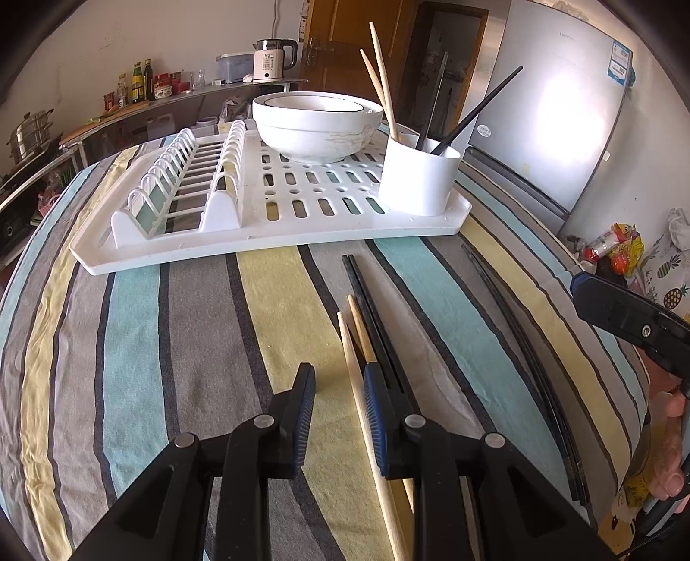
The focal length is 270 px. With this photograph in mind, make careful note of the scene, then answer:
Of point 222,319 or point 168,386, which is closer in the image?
point 168,386

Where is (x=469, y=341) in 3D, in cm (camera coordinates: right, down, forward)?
(8.4, 2.5, 15.8)

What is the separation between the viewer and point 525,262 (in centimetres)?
23.4

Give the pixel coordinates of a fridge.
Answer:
(561, 112)

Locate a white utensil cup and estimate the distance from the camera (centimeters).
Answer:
[418, 178], 19.6 centimeters

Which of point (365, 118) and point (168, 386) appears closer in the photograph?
point (168, 386)

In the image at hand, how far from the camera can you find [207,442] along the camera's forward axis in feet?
0.23

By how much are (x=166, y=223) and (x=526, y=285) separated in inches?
13.24

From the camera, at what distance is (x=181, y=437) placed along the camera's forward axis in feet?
0.21

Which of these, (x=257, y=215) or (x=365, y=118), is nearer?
(x=257, y=215)

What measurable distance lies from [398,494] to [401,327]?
0.10 m

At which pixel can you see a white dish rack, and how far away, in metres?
(267, 224), 0.190 metres

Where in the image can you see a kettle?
[271, 60]

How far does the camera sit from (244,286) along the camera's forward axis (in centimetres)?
16.0

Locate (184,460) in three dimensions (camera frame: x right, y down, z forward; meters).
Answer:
(-0.045, 0.045, 0.056)

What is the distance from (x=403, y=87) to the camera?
2.28m

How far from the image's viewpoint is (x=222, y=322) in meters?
0.14

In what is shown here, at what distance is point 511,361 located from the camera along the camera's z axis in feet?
0.50

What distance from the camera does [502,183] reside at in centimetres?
79.7

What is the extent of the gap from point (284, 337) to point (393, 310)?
6.9cm

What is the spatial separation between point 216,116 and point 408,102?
2460 mm
